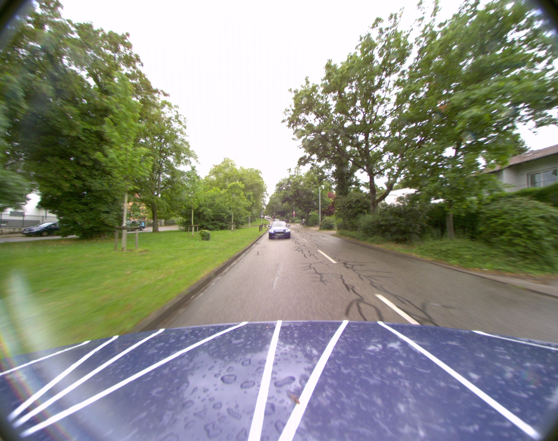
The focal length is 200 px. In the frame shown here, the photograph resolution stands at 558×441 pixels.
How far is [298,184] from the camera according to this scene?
3744cm

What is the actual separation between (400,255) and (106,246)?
15.6 meters

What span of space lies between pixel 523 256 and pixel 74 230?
21.4m

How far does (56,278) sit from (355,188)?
24.1 meters

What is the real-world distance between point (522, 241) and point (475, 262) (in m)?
1.31

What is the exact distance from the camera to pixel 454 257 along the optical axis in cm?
714

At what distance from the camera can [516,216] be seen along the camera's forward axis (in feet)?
19.5

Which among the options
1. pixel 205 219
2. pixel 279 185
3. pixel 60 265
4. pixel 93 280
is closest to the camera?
pixel 93 280

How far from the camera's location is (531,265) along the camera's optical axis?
5735 millimetres

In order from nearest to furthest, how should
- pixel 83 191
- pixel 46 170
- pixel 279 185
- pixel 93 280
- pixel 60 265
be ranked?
pixel 93 280, pixel 60 265, pixel 46 170, pixel 83 191, pixel 279 185

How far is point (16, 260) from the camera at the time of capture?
6.96 m

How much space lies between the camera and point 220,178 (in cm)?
5015

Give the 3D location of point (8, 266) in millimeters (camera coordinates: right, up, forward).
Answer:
(-8642, -1396, 6245)

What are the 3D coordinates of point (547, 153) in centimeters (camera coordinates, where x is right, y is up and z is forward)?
(2362, 610, 1727)

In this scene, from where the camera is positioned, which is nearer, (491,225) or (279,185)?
(491,225)

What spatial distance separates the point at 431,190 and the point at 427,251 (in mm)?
2821

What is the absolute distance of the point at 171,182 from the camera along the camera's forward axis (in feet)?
82.6

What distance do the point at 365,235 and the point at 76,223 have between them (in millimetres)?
18753

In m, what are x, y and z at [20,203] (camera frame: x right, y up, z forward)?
(-5.92, 0.43, 4.47)

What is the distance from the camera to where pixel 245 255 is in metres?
9.74

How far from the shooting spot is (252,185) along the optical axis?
2148 inches

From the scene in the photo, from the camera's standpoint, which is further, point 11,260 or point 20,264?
point 11,260
